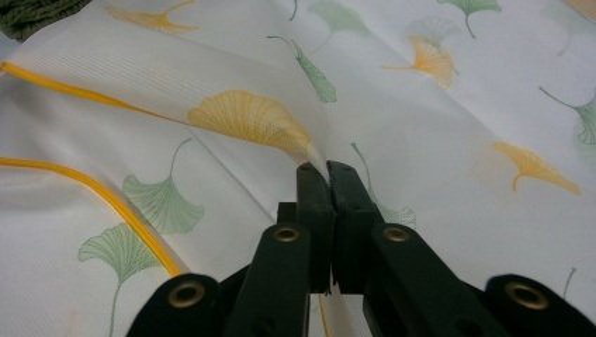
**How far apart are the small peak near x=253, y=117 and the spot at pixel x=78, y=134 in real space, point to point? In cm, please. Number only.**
12.5

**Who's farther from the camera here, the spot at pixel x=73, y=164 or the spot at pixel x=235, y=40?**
spot at pixel x=235, y=40

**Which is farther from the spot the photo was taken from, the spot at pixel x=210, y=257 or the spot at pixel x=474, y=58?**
spot at pixel x=474, y=58

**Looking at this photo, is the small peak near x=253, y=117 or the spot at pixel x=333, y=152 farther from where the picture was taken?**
spot at pixel x=333, y=152

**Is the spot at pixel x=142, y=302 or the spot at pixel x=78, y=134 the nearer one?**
spot at pixel x=142, y=302

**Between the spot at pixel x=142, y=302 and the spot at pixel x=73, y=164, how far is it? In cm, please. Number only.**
9.8

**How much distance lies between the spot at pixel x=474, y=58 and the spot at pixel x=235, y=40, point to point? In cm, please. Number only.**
19.4

